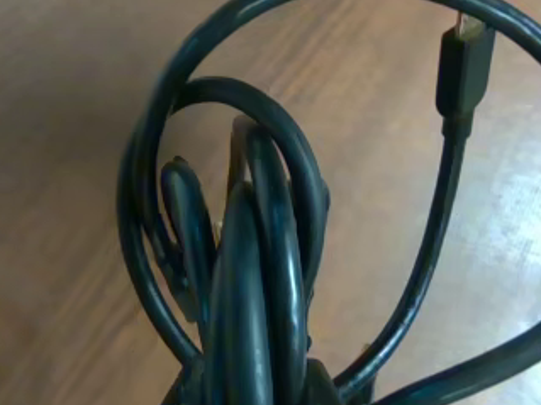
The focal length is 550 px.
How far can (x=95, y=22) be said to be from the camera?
354 millimetres

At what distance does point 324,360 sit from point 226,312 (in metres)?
0.209

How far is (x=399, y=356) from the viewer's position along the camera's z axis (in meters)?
0.282

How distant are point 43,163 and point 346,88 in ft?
0.621

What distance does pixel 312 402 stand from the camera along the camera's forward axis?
77 mm

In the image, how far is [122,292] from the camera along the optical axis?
280 mm

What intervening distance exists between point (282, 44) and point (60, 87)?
143 millimetres

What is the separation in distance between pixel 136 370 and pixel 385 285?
0.445 feet

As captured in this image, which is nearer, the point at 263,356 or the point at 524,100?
the point at 263,356

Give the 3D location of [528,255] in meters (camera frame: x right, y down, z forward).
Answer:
(0.148, 0.030, 0.317)

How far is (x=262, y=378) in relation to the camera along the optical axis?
7.7 cm

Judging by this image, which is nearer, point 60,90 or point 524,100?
point 60,90

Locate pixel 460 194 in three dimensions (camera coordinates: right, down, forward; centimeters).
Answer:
(11.4, -0.5, 33.0)

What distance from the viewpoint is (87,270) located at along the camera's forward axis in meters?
0.282

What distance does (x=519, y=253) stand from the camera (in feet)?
1.040

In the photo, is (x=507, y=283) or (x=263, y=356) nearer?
(x=263, y=356)

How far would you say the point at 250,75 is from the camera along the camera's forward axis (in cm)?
35.0
